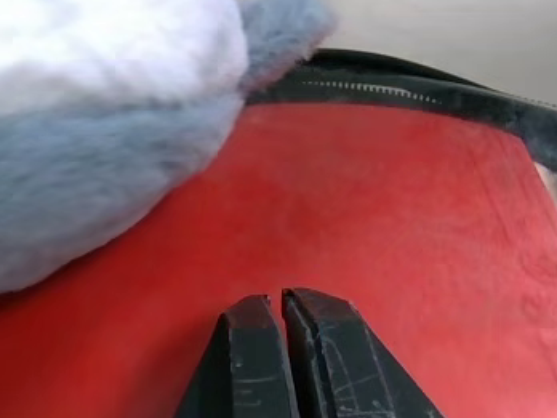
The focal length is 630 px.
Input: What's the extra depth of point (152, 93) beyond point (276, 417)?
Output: Subtracting the depth of point (276, 417) from that of point (152, 93) gives 2.5 cm.
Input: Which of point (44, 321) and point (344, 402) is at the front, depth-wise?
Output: In this photo, of point (44, 321) and point (344, 402), the one closer to the camera is point (344, 402).
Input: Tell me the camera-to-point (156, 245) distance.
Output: The distance between the lens and point (156, 245) is 11.6 cm.
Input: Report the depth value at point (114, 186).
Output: Point (114, 186) appears at a camera distance of 9.3 cm.
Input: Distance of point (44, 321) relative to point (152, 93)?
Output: The Euclidean distance from point (152, 93) to point (44, 321) measures 4.3 cm.
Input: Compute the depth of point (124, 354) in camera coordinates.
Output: Relative to the camera, point (124, 354) sits at a depth of 9.8 cm.
